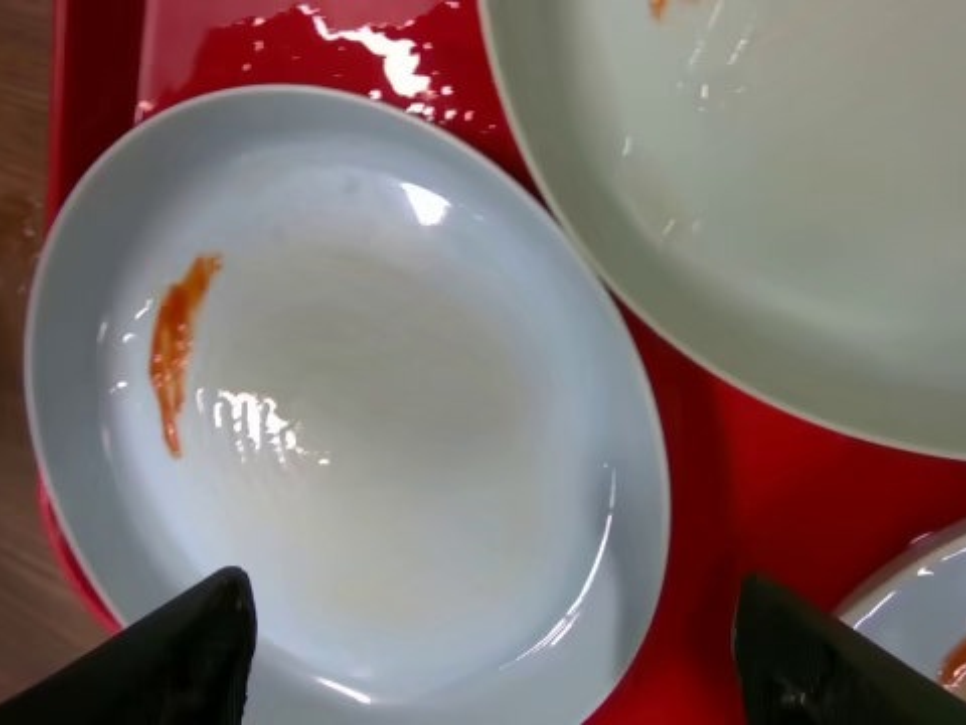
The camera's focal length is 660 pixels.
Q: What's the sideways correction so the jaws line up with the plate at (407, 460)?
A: About 2.4 centimetres left.
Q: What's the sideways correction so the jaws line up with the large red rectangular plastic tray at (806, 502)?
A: About 7.1 centimetres right.
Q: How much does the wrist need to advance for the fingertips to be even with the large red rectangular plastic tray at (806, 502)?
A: 4.9 centimetres in the pointing direction.
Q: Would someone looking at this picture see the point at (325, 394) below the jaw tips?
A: No.
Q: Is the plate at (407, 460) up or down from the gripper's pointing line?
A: It's down in the gripper's frame.
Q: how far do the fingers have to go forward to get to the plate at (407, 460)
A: Approx. 7.8 centimetres.
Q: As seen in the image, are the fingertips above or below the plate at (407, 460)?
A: In the image, the fingertips are below the plate at (407, 460).
